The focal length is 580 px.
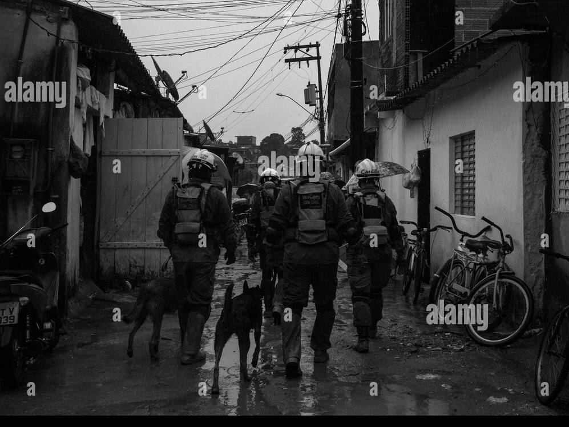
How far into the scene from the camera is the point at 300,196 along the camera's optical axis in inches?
227

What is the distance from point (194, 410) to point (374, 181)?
11.8 ft

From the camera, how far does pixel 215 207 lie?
19.4 ft

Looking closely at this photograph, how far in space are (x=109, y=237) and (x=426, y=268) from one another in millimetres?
5556

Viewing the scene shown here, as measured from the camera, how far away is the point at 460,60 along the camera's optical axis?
7770mm

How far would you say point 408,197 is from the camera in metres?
12.8

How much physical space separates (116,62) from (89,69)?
540mm

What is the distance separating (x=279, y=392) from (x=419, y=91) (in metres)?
7.27

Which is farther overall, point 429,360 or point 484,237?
point 484,237

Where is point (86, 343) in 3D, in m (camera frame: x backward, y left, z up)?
(-6.43, 2.18, -1.43)

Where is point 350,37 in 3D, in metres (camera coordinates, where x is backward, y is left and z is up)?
(-11.46, -1.33, 3.53)

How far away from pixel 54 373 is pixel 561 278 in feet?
17.4

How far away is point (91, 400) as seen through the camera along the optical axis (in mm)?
4612

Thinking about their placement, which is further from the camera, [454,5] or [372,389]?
[454,5]

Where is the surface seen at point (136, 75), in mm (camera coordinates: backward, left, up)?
(-11310, 2907, 2712)

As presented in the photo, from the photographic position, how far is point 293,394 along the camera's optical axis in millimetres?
4800

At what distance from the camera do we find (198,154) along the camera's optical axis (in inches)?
239

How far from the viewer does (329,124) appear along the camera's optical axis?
3677 centimetres

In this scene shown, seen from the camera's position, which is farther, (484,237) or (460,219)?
(460,219)

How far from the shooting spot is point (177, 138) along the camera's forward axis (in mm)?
9718

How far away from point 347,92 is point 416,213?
2172cm
